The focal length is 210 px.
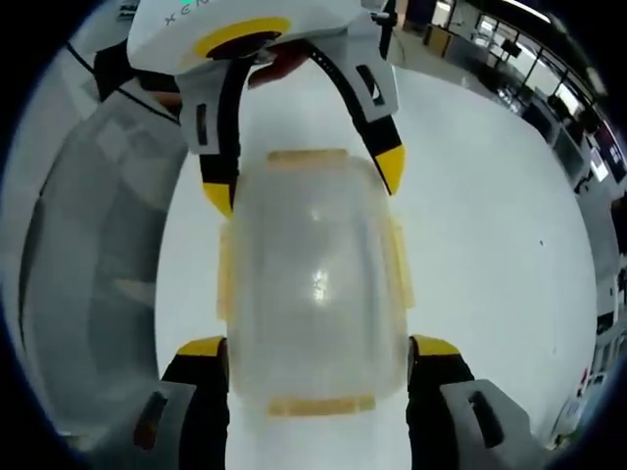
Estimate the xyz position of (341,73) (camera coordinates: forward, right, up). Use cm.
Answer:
(8.0, 1.2, 8.5)

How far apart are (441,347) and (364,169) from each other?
15.5 centimetres

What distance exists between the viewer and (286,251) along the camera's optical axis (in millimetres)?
164

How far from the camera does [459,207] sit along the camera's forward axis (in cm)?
22.2

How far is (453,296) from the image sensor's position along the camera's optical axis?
18.3cm

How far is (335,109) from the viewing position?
282mm

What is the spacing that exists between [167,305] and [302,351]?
160mm

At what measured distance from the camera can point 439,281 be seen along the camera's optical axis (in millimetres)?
189

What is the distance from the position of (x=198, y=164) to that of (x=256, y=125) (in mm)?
103

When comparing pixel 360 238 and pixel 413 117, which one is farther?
pixel 413 117

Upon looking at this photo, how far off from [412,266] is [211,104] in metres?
0.218

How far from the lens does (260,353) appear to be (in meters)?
0.136

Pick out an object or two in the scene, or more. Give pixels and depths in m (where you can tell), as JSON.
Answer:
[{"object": "container", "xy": [313, 284], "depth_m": 0.158}, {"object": "latch", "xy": [227, 279]}]

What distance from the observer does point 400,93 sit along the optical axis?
0.316m

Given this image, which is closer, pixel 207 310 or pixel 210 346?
pixel 210 346

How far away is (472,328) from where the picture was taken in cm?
16.9

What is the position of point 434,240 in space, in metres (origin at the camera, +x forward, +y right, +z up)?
(0.205, 0.131, 0.000)

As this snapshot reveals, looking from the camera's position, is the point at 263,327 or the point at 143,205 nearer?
the point at 263,327
